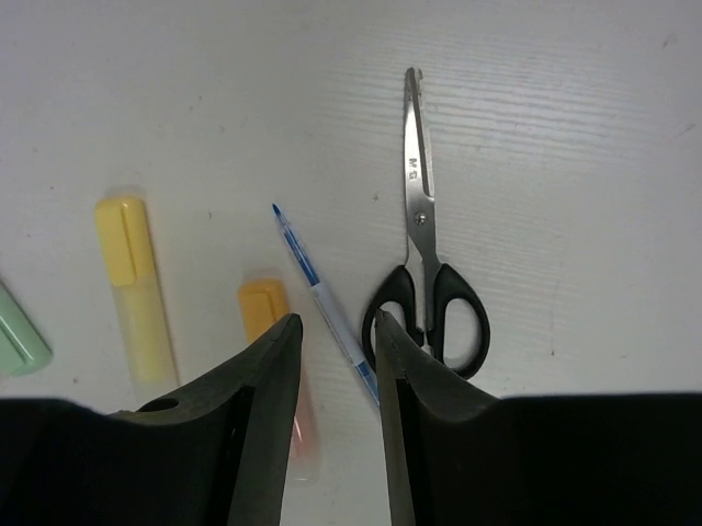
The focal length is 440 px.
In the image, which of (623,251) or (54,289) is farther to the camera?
(54,289)

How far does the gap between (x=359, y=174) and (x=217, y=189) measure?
0.243 ft

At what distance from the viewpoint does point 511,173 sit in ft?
0.698

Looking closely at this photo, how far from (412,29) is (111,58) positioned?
152 mm

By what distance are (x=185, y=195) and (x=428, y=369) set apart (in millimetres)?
180

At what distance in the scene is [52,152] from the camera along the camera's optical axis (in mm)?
228

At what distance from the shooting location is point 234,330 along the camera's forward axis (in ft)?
0.783

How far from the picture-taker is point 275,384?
0.325ft

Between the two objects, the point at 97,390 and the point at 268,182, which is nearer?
the point at 268,182

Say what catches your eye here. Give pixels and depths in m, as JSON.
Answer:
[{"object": "blue pen", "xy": [324, 289], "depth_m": 0.228}, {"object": "scissors", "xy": [422, 230], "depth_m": 0.218}]

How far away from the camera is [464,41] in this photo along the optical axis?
20.3cm

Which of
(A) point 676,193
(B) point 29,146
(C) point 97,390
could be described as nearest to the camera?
(A) point 676,193

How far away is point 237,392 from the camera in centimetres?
8.0

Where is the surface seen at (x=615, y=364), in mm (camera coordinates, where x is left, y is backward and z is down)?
(-139, -226, 52)

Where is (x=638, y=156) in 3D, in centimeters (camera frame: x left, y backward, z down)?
(-13.8, -20.7, -5.3)

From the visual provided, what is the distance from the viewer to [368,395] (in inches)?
9.43

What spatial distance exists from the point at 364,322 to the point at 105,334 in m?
0.149

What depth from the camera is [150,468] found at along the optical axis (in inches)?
1.85
